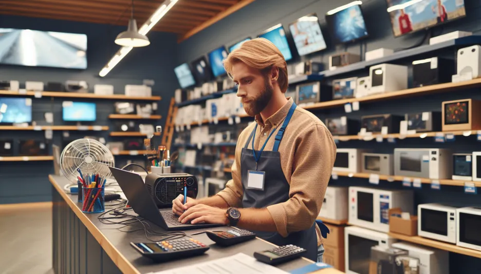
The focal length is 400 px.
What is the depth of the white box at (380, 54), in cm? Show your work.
Endpoints: (364, 58), (393, 50)
True size ~ 30.1 cm
Apparent size = sqrt((393 - 364)**2 + (58 - 50)**2) = 30 px
Depth = focal length * true size / apparent size = 400 * 30.1 / 30 = 401.3 cm
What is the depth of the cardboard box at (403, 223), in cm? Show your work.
Endpoints: (388, 222), (417, 222)
True size ~ 25.8 cm
Apparent size = 417 - 388 = 29 px
Depth = focal length * true size / apparent size = 400 * 25.8 / 29 = 355.9 cm
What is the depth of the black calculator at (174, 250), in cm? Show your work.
Endpoints: (138, 252), (209, 246)
True size ~ 21.2 cm
Apparent size = sqrt((209 - 138)**2 + (252 - 246)**2) = 71 px
Depth = focal length * true size / apparent size = 400 * 21.2 / 71 = 119.4 cm
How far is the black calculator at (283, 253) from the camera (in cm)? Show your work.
Endpoints: (257, 260), (305, 249)
True size ~ 14.6 cm
Apparent size = sqrt((305 - 257)**2 + (260 - 249)**2) = 49 px
Depth = focal length * true size / apparent size = 400 * 14.6 / 49 = 119.2 cm
